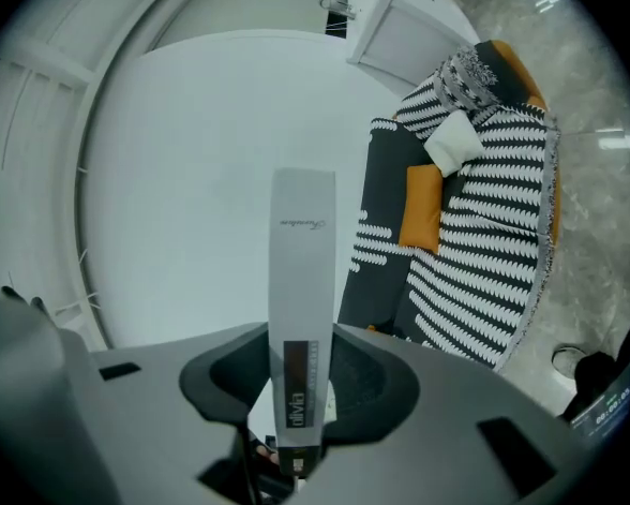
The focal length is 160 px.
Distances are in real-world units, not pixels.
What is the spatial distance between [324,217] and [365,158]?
0.861 metres

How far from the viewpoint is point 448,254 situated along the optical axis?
55.8cm

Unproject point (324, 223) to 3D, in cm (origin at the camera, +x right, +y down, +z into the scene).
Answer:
(0.5, -1.6, 9.0)

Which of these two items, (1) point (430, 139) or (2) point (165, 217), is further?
(2) point (165, 217)

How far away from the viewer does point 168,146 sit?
1.923 feet

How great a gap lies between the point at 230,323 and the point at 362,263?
0.860 meters

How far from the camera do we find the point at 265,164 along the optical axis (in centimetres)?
70.8

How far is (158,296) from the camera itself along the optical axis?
787 millimetres

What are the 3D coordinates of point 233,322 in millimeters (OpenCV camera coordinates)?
(-500, 437, 891)

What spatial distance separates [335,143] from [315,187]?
82.4cm

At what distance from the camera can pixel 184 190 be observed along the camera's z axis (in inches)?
26.43

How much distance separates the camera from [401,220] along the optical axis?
74.2 centimetres

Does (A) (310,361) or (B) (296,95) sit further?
(B) (296,95)

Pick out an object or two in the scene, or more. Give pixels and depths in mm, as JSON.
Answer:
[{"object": "book", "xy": [301, 254], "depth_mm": 88}]

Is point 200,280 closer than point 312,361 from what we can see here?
No

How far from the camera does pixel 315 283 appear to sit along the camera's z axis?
0.089m

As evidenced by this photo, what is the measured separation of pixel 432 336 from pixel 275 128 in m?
1.196

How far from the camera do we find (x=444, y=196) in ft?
1.892
